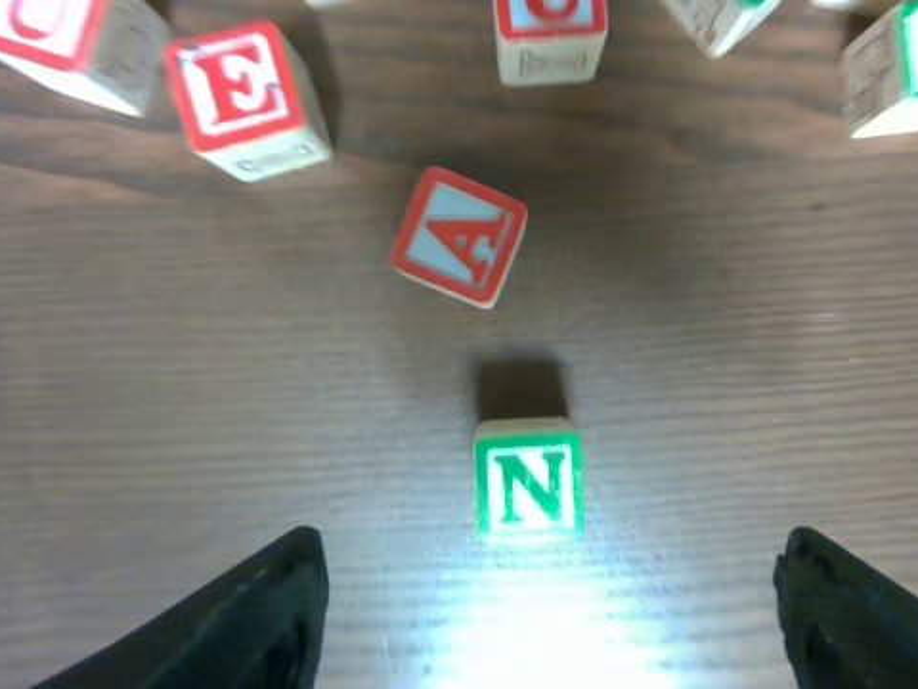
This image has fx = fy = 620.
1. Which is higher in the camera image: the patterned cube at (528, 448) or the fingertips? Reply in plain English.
In the camera image, the patterned cube at (528, 448) appears higher than the fingertips.
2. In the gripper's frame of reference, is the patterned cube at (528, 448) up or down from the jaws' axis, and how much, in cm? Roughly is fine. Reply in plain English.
The gripper should go 3 centimetres down.
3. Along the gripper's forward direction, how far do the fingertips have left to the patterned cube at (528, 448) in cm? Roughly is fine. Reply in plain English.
7 centimetres.
